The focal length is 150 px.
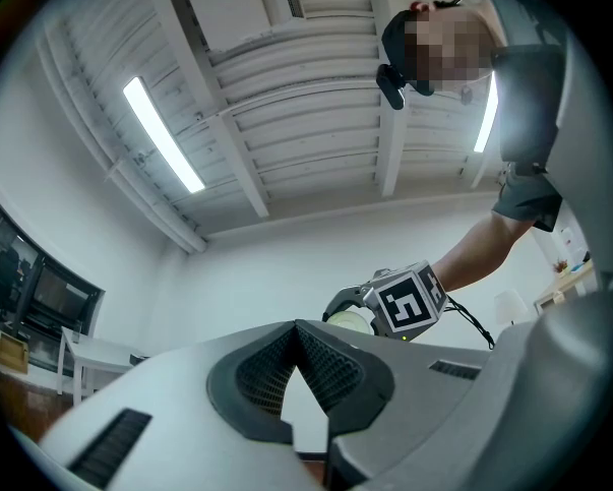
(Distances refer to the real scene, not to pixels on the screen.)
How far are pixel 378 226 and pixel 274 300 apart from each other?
4.356ft

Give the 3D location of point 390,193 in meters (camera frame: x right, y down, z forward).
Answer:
(0.986, -0.595, 1.613)

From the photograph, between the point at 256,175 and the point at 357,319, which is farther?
the point at 256,175

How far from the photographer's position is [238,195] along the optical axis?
1817 mm

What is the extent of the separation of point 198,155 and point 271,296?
1.71 meters

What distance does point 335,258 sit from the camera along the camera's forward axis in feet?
4.94

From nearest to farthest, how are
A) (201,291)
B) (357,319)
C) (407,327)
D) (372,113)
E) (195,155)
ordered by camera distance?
(407,327)
(357,319)
(372,113)
(195,155)
(201,291)

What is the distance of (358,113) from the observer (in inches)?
44.36

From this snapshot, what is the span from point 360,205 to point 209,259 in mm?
1977

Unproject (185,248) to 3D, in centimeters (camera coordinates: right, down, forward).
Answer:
(-164.7, 5.6, 175.3)

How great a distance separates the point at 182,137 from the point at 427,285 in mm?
2075

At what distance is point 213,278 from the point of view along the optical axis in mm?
1633

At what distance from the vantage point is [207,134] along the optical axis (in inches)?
45.24

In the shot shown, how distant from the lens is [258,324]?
1.29 metres

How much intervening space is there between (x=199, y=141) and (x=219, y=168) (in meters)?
0.36

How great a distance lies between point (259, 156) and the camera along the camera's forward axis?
1.43 metres

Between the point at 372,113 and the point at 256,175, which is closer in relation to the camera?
the point at 372,113

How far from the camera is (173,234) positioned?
153.7 cm

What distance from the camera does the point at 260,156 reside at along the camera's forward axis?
1433mm

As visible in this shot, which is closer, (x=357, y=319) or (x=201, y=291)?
(x=357, y=319)

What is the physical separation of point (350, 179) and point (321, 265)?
1.10m

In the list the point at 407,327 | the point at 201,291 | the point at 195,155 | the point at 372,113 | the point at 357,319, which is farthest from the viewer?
the point at 201,291

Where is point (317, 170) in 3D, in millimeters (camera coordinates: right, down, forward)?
(133, -856, 1629)
